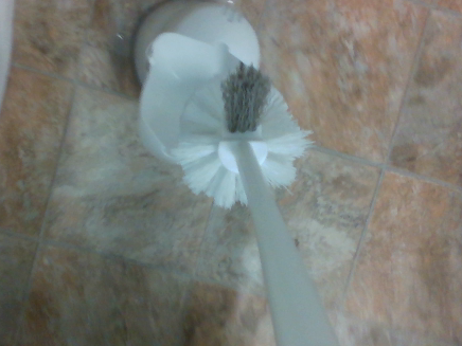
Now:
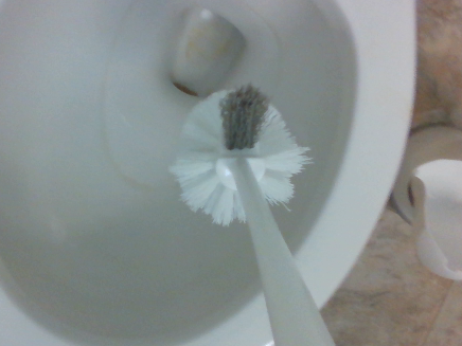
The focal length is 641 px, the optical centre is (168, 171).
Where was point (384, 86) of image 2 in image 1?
out of view
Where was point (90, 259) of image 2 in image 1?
out of view
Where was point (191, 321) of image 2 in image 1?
out of view
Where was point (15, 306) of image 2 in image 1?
out of view
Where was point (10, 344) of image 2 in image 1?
out of view
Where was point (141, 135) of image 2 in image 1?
out of view
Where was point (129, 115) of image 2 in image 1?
out of view
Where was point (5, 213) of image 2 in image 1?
out of view
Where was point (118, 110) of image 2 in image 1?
out of view
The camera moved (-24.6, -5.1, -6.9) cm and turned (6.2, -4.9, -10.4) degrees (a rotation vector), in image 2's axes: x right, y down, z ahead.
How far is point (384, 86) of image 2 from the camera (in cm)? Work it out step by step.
Match in image 1: out of view, so can't triangulate
Depth ≈ 48.2 cm
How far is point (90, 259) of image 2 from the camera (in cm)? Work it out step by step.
Match in image 1: out of view, so can't triangulate
Depth ≈ 55.9 cm
